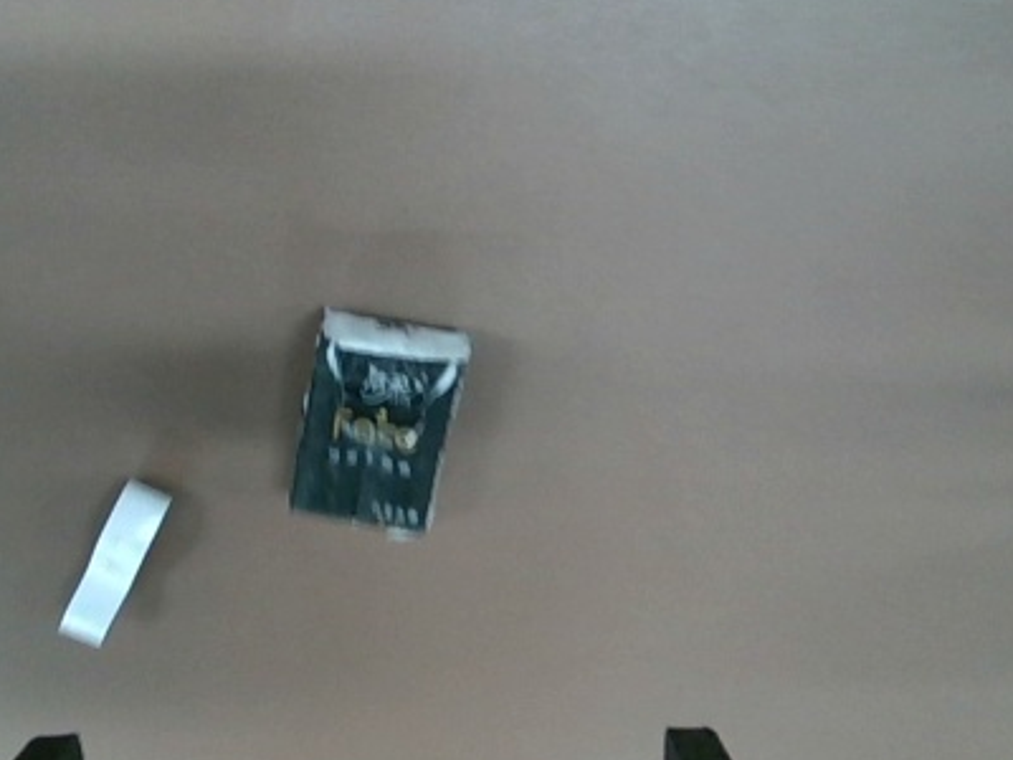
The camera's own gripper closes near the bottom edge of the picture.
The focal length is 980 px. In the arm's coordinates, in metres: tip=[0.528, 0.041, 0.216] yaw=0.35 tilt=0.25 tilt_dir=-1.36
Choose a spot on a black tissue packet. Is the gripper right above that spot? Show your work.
Black tissue packet: at (388, 376)
Spot straight below the gripper: (422, 373)
Gap right in the image ≈ -0.012 m
Gap up in the image ≈ -0.001 m
Image right, in the arm's axes = (cos(yaw), sin(yaw)) = (cos(0.35), sin(0.35)) = (0.939, 0.343)
Image up, in the arm's axes = (-sin(yaw), cos(yaw)) = (-0.343, 0.939)
Move = gap right × image right + gap up × image up = -0.012 × (0.939, 0.343) + (-0.001) × (-0.343, 0.939) = (-0.011, -0.005) m
Target = tip + move = (0.528, 0.041) + (-0.011, -0.005) = (0.517, 0.036) m
Distance to move = √((-0.011)² + (-0.005)²) = 0.012 m
Lined up (within 0.02 m)? 0.012 < 0.02, so yes
